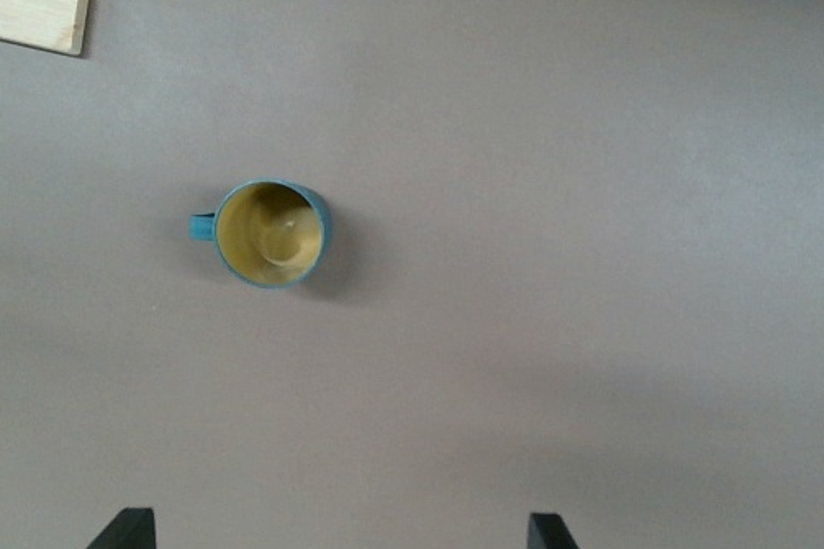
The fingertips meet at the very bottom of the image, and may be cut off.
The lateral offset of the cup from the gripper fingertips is 8.9 cm left.
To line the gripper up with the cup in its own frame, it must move 7.4 cm up.
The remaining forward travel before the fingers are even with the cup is 40.6 cm.
